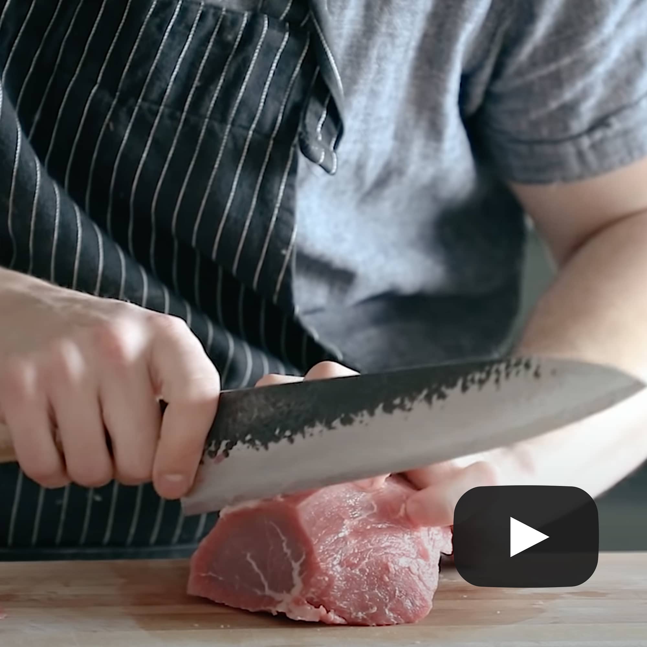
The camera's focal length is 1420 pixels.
(1) Tell me the distance from the viewpoint to the chef knife @ 389,422. Round it.
Solution: It's roughly 67 cm from the lens.
(2) The raw beef @ 324,556 is how far from the camera? Round it.
Solution: Roughly 70 cm from the viewpoint.
(3) What's the 3D distance the chef knife @ 389,422 to the raw beef @ 324,556? Round it.
Solution: It comes to 8 cm.
(4) the chef knife @ 389,422 how wide
Round it.
Solution: 5 cm or so.
